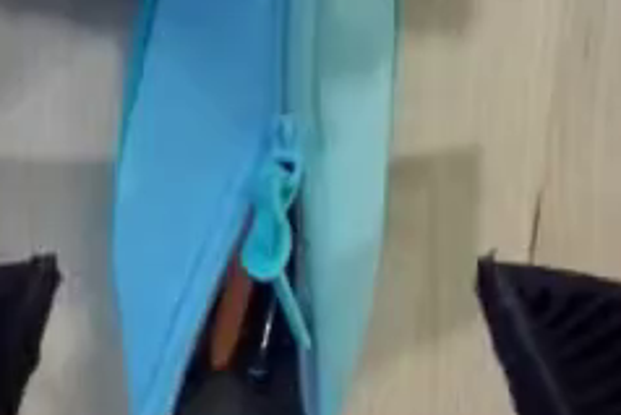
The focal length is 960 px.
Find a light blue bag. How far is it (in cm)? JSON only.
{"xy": [257, 134], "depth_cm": 26.3}
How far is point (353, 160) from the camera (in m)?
0.293
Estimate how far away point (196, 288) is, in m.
0.277
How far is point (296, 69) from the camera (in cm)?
25.4
